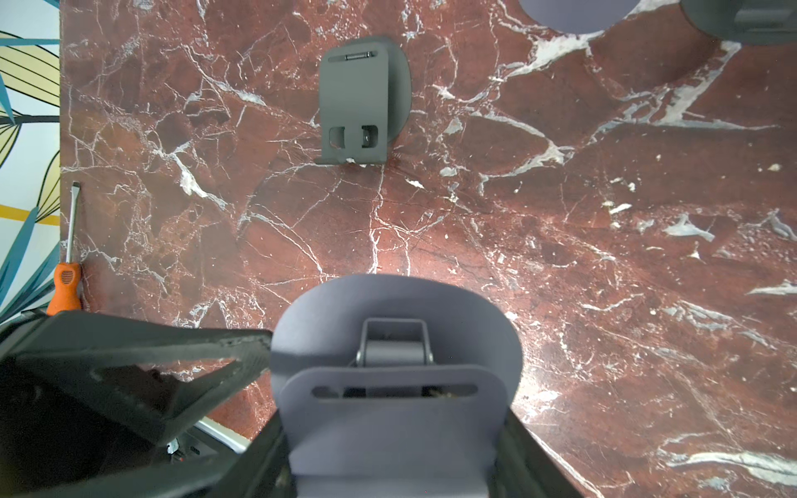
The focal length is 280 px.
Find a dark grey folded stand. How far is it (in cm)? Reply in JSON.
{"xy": [358, 102], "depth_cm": 21.7}
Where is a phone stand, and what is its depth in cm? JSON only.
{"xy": [391, 424], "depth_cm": 7.5}
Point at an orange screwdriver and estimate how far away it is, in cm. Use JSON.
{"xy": [67, 281], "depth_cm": 36.3}
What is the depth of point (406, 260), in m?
0.239
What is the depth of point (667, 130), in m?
0.179
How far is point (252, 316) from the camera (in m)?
0.295
